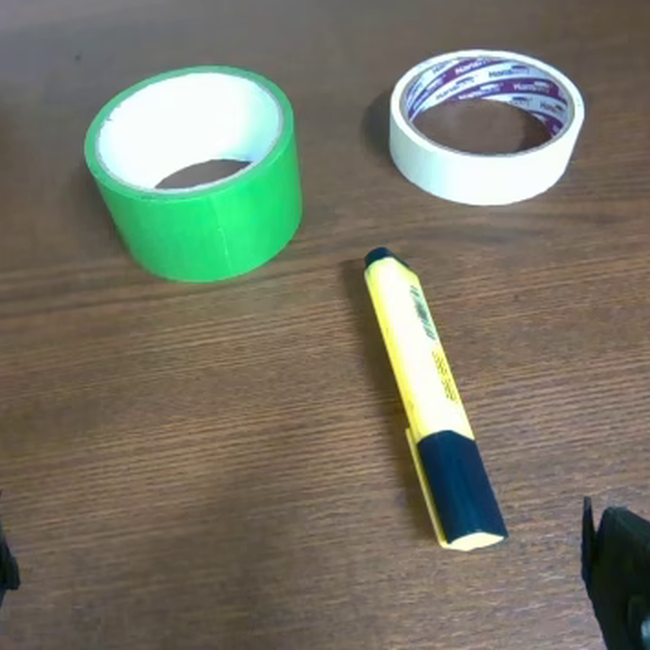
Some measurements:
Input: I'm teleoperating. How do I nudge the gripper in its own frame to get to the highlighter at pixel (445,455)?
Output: Right 4.5 centimeters; down 4.5 centimeters; forward 8.0 centimeters
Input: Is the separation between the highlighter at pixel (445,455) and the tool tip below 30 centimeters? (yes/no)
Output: Yes
